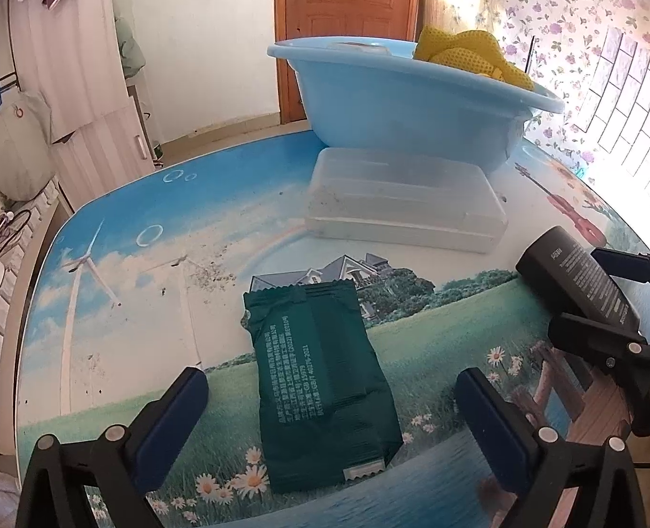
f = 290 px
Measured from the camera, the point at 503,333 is 12.4 cm away.
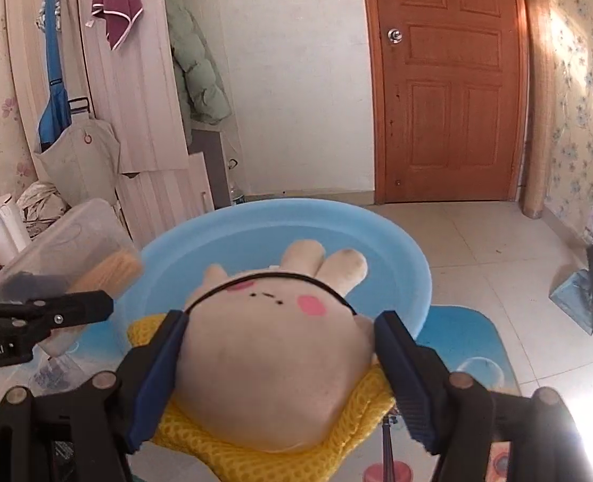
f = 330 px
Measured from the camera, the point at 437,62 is 131.6 cm away.
